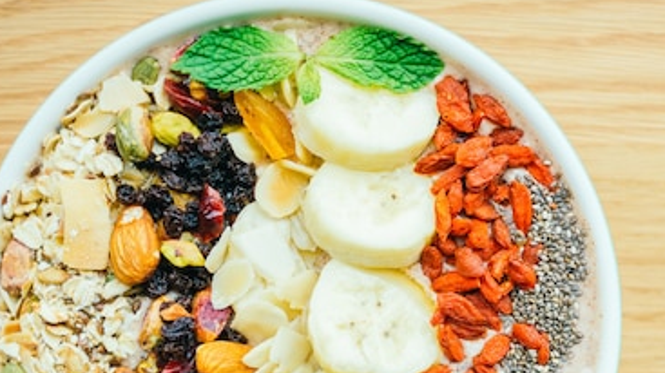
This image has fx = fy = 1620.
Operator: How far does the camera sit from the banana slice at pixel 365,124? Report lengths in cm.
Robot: 40.1 cm
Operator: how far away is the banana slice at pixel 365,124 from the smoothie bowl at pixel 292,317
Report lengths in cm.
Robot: 5.2 cm
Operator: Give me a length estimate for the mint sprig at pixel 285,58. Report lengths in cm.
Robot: 6.5 cm
